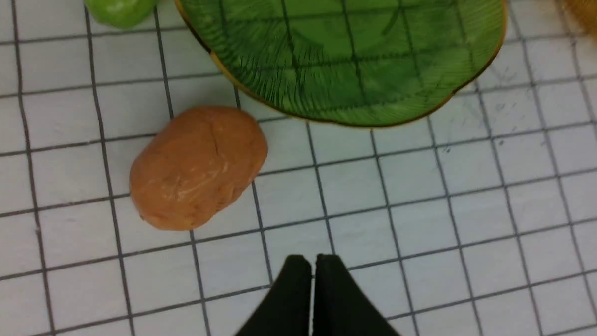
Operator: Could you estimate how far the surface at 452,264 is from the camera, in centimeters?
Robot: about 33.0 centimeters
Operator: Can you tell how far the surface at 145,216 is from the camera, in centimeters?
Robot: about 26.4 centimeters
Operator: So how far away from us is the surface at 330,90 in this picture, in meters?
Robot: about 0.336 meters
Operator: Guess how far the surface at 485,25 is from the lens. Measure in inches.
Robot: about 13.6 inches
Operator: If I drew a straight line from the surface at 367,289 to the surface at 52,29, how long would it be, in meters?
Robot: about 0.288 meters
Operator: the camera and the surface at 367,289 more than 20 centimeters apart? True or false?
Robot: true
